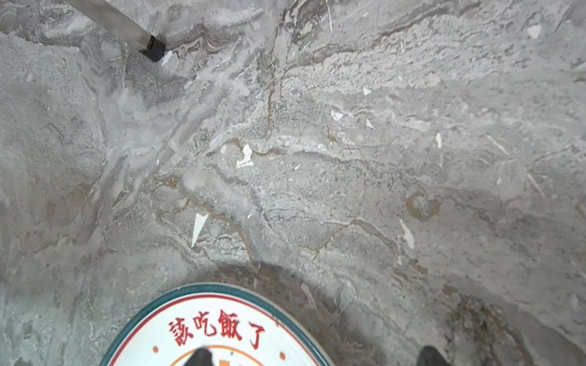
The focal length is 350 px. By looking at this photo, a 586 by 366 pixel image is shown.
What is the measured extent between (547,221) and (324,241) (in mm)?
96

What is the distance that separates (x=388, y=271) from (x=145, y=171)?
186mm

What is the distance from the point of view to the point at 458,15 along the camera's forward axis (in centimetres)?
16.3

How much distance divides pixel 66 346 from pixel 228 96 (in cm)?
19.9

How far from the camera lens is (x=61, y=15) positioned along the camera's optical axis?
39.7 cm

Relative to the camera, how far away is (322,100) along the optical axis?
0.639ft

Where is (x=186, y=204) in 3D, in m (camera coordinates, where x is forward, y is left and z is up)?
(0.233, 0.067, -0.012)

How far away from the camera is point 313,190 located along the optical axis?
18.6 cm

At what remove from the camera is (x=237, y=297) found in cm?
17.8

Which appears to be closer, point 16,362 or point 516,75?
point 516,75

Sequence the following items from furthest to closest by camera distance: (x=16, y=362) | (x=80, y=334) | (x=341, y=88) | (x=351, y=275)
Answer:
(x=16, y=362) → (x=80, y=334) → (x=341, y=88) → (x=351, y=275)

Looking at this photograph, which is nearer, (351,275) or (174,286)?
(351,275)

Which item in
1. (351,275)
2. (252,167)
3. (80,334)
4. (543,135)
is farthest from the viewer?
(80,334)

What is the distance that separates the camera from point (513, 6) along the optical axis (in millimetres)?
151

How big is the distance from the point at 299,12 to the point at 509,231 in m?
0.17

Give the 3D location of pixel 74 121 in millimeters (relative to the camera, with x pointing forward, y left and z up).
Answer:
(329, 194, 52)

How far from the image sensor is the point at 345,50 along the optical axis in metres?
0.19

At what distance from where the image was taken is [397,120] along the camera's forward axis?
16.9cm

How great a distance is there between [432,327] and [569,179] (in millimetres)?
76

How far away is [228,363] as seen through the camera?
0.603 feet

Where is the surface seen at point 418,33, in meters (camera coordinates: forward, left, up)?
(0.173, -0.064, 0.071)

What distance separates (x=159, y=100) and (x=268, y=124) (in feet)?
0.35

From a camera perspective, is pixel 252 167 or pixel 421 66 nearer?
pixel 421 66
